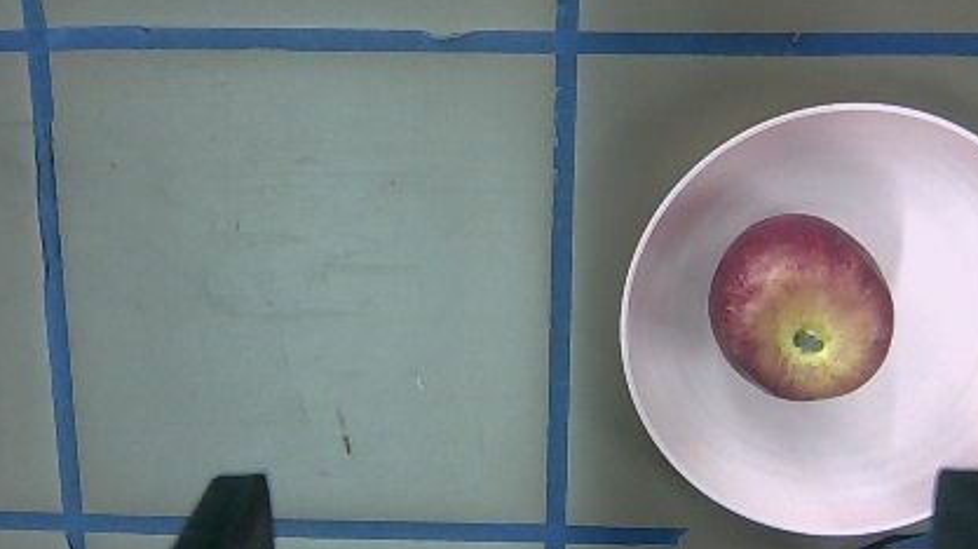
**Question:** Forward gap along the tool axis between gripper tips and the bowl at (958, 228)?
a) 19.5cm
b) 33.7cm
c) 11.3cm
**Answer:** b

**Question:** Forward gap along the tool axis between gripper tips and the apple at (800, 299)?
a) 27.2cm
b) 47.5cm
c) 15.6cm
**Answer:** a

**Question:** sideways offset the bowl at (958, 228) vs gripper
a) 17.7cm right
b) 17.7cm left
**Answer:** a

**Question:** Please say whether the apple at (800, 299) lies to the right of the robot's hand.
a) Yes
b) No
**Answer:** a

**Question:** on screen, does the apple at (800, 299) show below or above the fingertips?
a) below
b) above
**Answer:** b

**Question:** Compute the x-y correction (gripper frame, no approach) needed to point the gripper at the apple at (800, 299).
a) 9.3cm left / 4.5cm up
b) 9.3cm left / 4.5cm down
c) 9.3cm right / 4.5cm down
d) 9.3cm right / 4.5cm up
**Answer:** c

